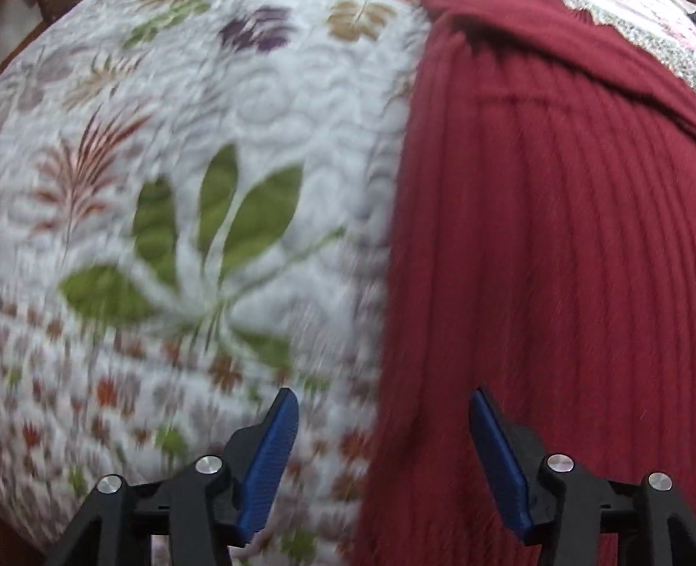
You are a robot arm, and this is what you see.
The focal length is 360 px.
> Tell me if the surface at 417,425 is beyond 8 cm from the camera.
Yes.
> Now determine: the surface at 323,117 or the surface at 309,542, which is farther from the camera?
The surface at 323,117 is farther.
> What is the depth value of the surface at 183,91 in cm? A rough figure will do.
Around 18 cm.
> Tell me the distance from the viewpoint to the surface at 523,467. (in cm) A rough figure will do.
I'd estimate 7 cm.
